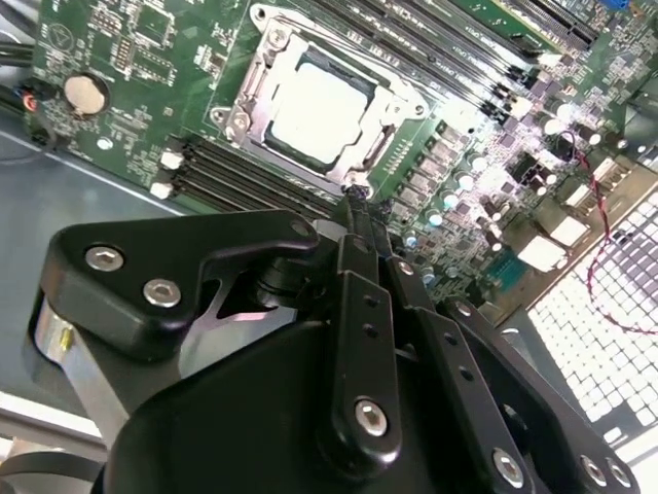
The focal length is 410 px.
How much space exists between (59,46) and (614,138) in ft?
0.979

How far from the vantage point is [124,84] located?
0.215 meters

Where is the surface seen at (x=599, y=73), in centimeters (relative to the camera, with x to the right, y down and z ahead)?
(14.1, -8.8, 20.8)

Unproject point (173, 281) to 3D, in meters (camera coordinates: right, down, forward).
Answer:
(-0.028, 0.007, 0.075)

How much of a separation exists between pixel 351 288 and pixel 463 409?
0.034 meters

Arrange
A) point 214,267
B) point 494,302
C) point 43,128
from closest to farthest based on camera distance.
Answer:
point 214,267, point 43,128, point 494,302

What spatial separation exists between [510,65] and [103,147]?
22.4 cm

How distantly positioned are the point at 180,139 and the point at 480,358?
0.183 metres

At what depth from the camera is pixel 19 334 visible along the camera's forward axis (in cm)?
14.4

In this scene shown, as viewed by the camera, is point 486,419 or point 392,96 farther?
point 392,96

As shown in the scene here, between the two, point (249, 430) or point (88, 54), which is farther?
point (88, 54)

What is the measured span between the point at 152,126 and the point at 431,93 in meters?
0.153

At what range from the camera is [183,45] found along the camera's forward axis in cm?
20.5

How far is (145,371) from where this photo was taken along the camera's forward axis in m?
0.069

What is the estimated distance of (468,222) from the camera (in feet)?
0.838

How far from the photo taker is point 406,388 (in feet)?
0.270

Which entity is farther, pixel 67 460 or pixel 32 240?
pixel 67 460

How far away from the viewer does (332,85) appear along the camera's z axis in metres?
0.206

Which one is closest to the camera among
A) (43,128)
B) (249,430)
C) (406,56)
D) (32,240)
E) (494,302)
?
(249,430)

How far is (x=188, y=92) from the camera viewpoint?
8.54 inches

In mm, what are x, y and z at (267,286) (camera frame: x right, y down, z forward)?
(-16, 11, 108)

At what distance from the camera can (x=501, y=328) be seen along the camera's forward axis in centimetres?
25.8
